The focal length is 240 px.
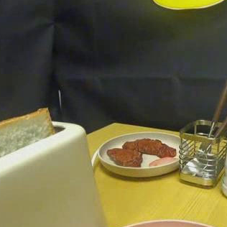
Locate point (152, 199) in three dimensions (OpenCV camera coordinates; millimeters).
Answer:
(64, 167, 371)

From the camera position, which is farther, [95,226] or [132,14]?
[132,14]

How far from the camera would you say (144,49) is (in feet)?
2.595

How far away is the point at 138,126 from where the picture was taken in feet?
2.678

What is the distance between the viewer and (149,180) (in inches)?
17.41

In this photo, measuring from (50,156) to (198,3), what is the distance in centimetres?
70.8

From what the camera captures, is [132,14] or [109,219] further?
[132,14]

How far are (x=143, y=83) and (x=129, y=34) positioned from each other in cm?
22.0

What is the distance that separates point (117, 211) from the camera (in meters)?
0.349

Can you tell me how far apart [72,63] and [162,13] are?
0.451 metres

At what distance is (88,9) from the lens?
898 millimetres

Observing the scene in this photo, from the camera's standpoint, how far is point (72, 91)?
3.392 ft

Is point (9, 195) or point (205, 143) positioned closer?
point (9, 195)

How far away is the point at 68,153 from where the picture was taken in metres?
0.225

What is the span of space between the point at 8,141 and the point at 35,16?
937mm

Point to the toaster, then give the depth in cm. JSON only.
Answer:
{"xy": [3, 218], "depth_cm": 16.9}

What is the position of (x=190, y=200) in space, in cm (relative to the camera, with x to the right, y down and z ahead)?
(12.7, 16.4, 35.1)

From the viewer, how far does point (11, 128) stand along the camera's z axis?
0.199 meters
